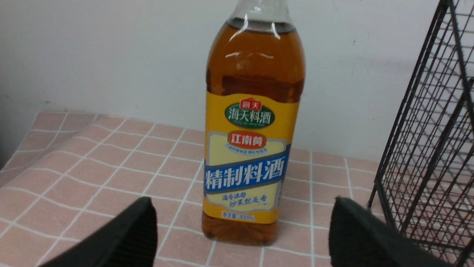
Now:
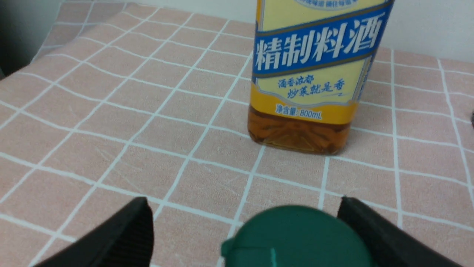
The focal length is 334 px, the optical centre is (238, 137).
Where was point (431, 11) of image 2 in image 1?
[335, 126]
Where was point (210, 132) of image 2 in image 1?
[172, 232]
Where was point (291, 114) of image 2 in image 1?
[233, 217]
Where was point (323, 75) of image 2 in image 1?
[252, 192]
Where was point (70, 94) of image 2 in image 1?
[54, 205]
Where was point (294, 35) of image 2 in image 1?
[230, 169]
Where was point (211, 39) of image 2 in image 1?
[170, 147]
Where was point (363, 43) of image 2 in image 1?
[274, 173]
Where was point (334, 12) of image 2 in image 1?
[253, 156]
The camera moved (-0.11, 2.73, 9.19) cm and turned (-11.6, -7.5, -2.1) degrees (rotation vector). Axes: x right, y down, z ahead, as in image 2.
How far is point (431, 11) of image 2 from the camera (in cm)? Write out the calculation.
Match in image 1: (335, 126)
Lens distortion: small
Without the rotation = (335, 126) rotated by (11.6, 7.5, 2.1) degrees = (390, 59)
Parallax in y = 59 − 11 = 48 px
Pixels from centre = 59 − 137 = -78 px
Depth = (focal length × move down − pixels from centre × move ahead) / parallax = (334 × 2.73 − (-78) × 9.19) / 48 = (911.82 − (-716.82)) / 48 = 1628.64 / 48 = 33.9 cm
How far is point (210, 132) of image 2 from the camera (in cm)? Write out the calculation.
Match in image 1: (172, 232)
Lens distortion: small
Without the rotation = (172, 232) rotated by (11.6, 7.5, 2.1) degrees = (216, 159)
Parallax in y = 159 − 132 = 27 px
Pixels from centre = 159 − 137 = 22 px
Depth = (focal length × move down − pixels from centre × move ahead) / parallax = (334 × 2.73 − 22 × 9.19) / 27 = (911.82 − 202.18) / 27 = 709.64 / 27 = 26.3 cm
